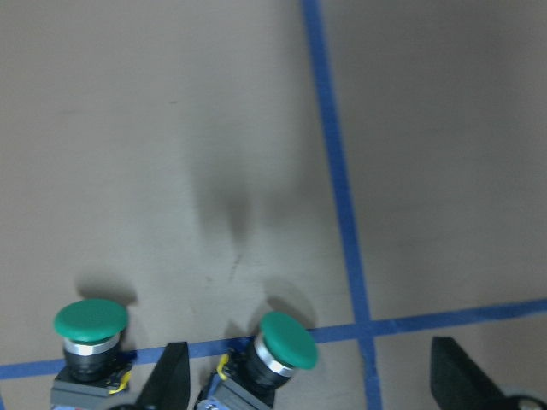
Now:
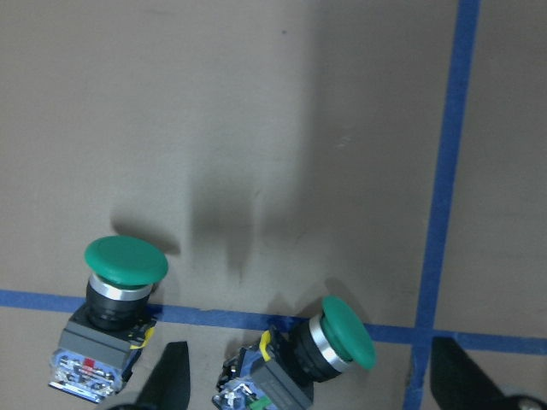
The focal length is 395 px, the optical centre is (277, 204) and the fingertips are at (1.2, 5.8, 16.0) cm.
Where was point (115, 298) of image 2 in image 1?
[87, 354]
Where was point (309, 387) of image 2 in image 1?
[269, 394]
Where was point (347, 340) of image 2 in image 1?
[284, 350]
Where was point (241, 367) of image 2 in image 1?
[208, 390]
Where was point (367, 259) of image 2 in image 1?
[298, 272]
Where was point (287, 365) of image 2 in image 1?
[244, 381]
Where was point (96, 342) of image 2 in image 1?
[80, 393]
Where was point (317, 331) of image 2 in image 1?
[260, 348]
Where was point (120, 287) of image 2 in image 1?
[89, 344]
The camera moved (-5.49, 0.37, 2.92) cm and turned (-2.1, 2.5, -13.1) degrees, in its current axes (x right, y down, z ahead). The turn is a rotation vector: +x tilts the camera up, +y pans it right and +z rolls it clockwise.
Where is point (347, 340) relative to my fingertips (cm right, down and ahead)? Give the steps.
Same point in image 1: (284, 350)
Lens distortion: small
Corrected for the turn = (284, 350) rotated by (2.1, -2.5, 13.1) degrees = (236, 330)
Shift in x = 236 - 347 = -111 px
Pixels from centre = 236 - 277 = -41 px
Depth = (focal length * move right - pixels from centre * move ahead) / shift = (395 * (-5.49) - (-41) * 2.92) / (-111) = (-2168.55 - (-119.72)) / (-111) = -2048.83 / (-111) = 18.5 cm
Right of the camera = (x - centre x) * depth / focal length = (347 - 277) * 18.5 / 395 = 3.3 cm
Down from the camera = (y - centre y) * depth / focal length = (340 - 204) * 18.5 / 395 = 6.4 cm
From the fingertips = (right, down, depth) - fingertips = (3.3, 6.4, 18.5) - (1.2, 5.8, 16.0) = (2.1, 0.6, 2.5) cm
Between the fingers? no
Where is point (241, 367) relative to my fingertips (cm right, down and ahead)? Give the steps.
Same point in image 1: (208, 390)
Lens distortion: small
Corrected for the turn = (208, 390) rotated by (2.1, -2.5, 13.1) degrees = (153, 352)
Shift in x = 153 - 241 = -88 px
Pixels from centre = 153 - 277 = -124 px
Depth = (focal length * move right - pixels from centre * move ahead) / shift = (395 * (-5.49) - (-124) * 2.92) / (-88) = (-2168.55 - (-362.08)) / (-88) = -1806.47 / (-88) = 20.5 cm
Right of the camera = (x - centre x) * depth / focal length = (241 - 277) * 20.5 / 395 = -1.9 cm
Down from the camera = (y - centre y) * depth / focal length = (367 - 204) * 20.5 / 395 = 8.5 cm
From the fingertips = (right, down, depth) - fingertips = (-1.9, 8.5, 20.5) - (1.2, 5.8, 16.0) = (-3.1, 2.7, 4.5) cm
Between the fingers? no
